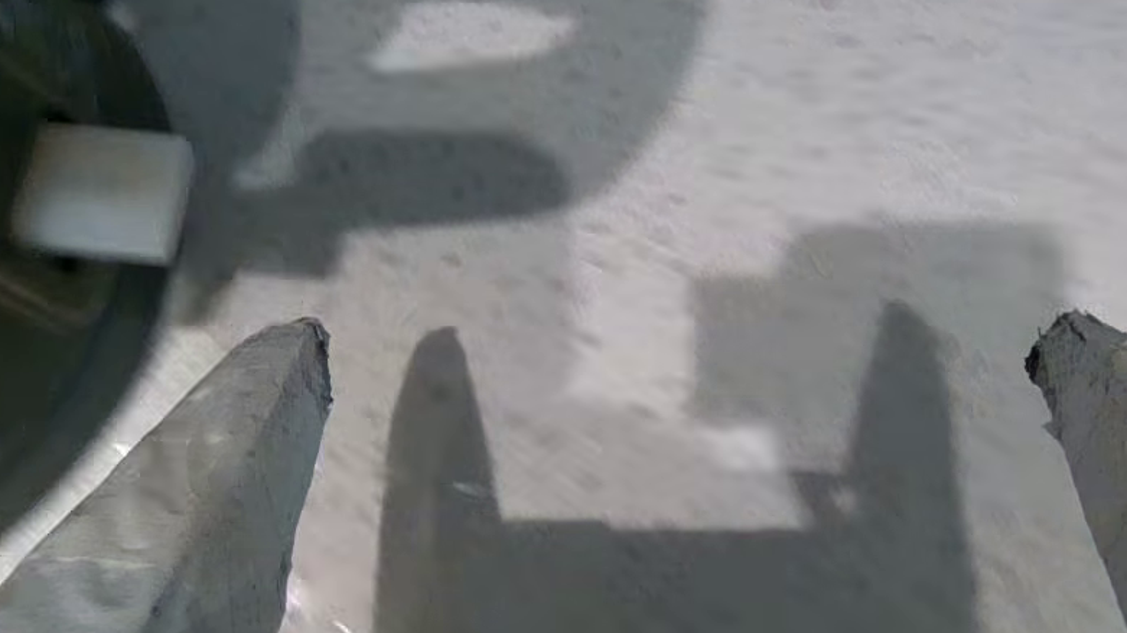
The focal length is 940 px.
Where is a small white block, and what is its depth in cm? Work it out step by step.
Pixel: (104, 191)
Edges: (96, 259), (108, 128)
Span in pixels = √((108 − 96)² + (259 − 128)²) = 132 px
Actual span ≈ 1.8 cm
Depth = focal length × actual span / span in pixels = 940 × 1.8 / 132 = 12.8 cm
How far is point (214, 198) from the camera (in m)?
0.18
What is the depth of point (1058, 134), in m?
0.19
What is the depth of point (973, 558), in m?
0.17
